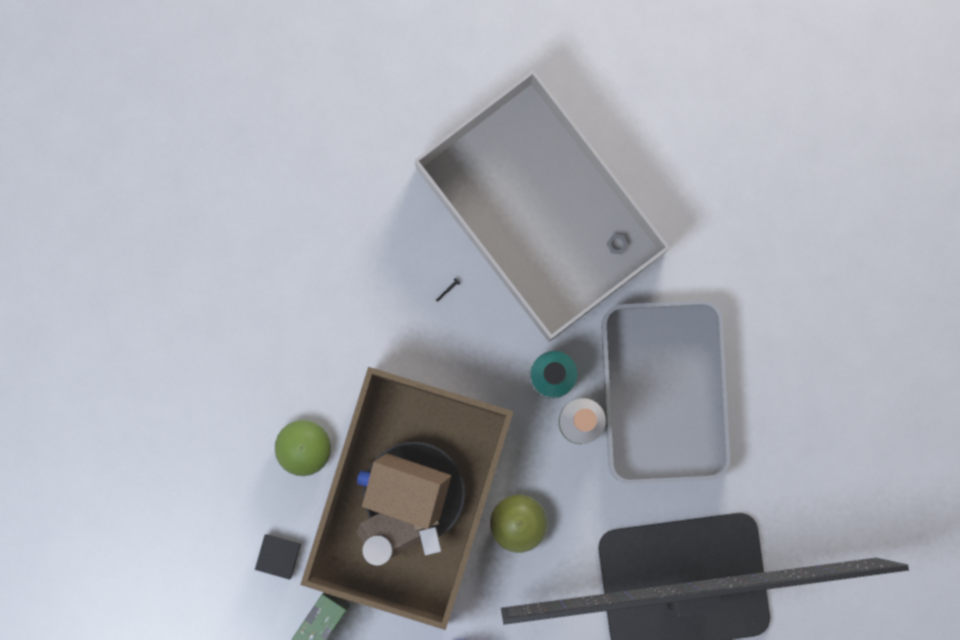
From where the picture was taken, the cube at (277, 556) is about 4.27 m away.
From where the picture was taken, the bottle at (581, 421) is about 4.10 m away.
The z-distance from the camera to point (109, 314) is 4.34 m.
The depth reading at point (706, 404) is 4.33 m.
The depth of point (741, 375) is 4.34 m.
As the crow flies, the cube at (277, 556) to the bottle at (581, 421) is 0.48 m.
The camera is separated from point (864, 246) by 4.34 m.
